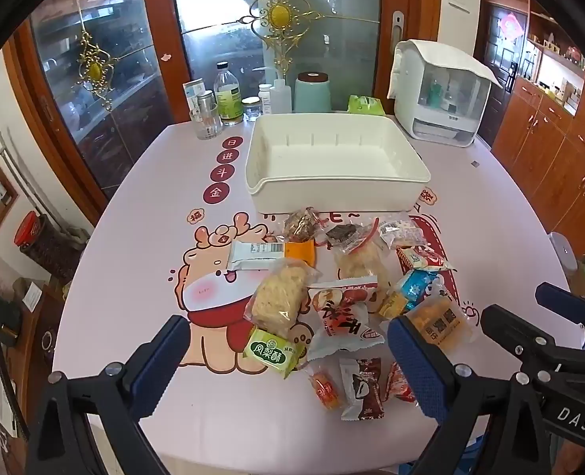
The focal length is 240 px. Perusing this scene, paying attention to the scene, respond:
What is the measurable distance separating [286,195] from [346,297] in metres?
0.194

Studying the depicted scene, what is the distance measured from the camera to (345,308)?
26.3 cm

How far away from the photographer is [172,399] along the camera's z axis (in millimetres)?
242

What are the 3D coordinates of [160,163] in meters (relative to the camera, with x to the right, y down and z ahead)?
(-0.360, -0.208, 0.575)

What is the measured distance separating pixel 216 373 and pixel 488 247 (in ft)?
1.736

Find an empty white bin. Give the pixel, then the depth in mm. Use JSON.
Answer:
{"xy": [330, 180], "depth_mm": 362}

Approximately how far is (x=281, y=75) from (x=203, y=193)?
480mm

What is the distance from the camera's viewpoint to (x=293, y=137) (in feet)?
1.804

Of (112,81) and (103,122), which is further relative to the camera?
(103,122)

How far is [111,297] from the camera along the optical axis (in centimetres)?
33.4

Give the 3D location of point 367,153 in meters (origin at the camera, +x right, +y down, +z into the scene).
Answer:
(0.180, -0.203, 0.547)

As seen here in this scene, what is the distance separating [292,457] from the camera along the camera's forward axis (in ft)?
0.658

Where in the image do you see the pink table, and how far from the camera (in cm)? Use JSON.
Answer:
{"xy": [138, 259], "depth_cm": 38.3}

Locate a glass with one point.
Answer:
(209, 120)

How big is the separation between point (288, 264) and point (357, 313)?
12.0 centimetres

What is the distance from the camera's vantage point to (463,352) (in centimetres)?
26.4

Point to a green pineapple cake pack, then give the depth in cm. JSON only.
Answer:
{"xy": [273, 352], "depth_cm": 27.1}

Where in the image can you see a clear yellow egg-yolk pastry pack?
[439,322]

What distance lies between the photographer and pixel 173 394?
9.69 inches

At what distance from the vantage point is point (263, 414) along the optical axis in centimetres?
23.7

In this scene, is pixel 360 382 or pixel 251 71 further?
pixel 251 71

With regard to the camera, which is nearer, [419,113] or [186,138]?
[419,113]

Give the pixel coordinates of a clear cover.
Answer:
[441,96]
